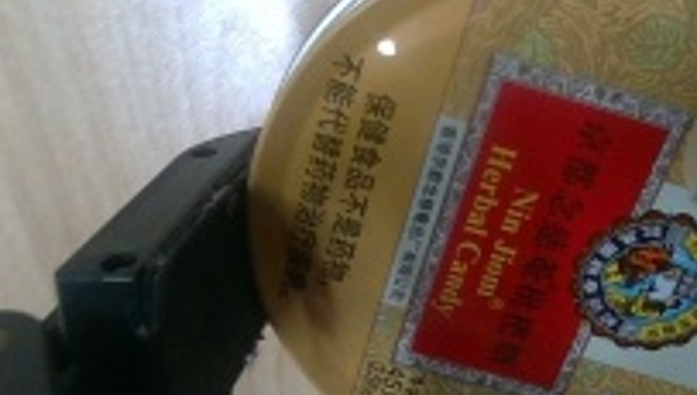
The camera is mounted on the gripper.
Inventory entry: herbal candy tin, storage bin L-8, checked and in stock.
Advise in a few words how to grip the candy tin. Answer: Hold its rim gently, avoid denting
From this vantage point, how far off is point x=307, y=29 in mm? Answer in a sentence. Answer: Point x=307, y=29 has a depth from the camera of 108mm.
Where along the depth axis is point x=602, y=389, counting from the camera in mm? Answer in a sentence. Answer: Looking through the camera, point x=602, y=389 is about 83mm away.
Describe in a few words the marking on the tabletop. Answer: Light wood grain
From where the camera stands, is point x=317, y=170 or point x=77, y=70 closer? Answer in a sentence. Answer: Of point x=317, y=170 and point x=77, y=70, the lower depth value goes to point x=317, y=170.
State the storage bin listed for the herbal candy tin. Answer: The herbal candy tin is listed in storage bin L-8.
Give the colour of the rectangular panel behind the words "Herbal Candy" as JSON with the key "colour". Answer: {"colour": "red"}
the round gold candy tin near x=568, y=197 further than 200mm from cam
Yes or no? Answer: no
